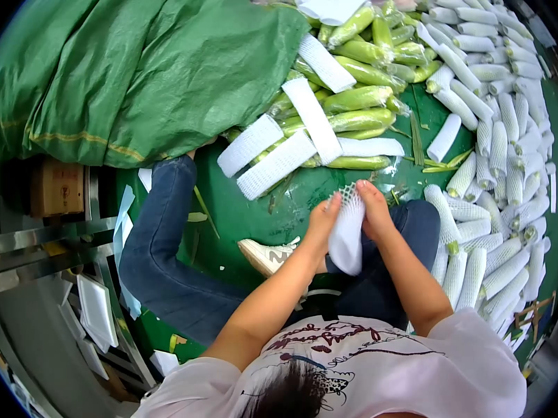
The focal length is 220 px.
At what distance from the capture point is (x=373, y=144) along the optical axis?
21.90 inches

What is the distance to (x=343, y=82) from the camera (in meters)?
0.422

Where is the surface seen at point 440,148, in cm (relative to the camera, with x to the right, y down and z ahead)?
(53.3, -19.8, 54.0)

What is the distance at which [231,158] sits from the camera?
554 mm

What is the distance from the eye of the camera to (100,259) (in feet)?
2.020

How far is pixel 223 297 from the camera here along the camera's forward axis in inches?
16.39

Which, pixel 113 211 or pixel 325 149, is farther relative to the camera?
pixel 113 211

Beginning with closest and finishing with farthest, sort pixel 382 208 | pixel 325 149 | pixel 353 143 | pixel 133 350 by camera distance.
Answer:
pixel 382 208 → pixel 325 149 → pixel 353 143 → pixel 133 350

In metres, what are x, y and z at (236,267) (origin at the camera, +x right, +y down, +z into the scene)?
(-0.140, 0.194, 0.681)

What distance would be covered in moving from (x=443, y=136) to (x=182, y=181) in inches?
32.49

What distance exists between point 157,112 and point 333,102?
429 millimetres

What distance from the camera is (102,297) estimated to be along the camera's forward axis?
568mm

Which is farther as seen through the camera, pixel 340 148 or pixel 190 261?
pixel 190 261

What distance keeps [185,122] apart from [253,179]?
0.221 meters

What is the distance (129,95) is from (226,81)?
22.7 cm

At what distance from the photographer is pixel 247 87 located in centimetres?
46.0

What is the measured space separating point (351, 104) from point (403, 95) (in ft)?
1.019

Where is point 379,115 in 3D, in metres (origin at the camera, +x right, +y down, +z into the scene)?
(0.278, -0.257, 0.502)

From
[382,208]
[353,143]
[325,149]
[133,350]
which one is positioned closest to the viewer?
[382,208]

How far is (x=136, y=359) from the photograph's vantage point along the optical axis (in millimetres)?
648

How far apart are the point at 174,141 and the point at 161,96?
122mm

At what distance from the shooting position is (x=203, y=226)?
2.256 ft
